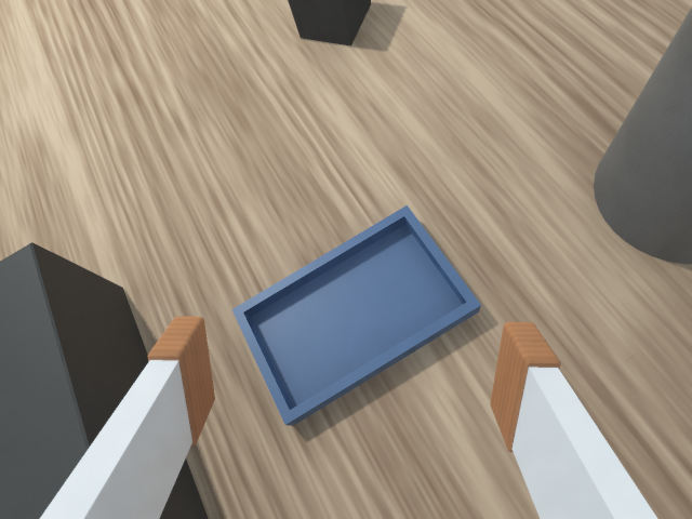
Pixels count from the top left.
distance from camera to point (333, 98): 0.281 m.
depth to the tray near (353, 314): 0.224 m.
point (589, 237) depth (from camera): 0.220 m.
distance from camera to point (97, 350): 0.198 m.
camera-to-point (256, 470) distance: 0.208 m.
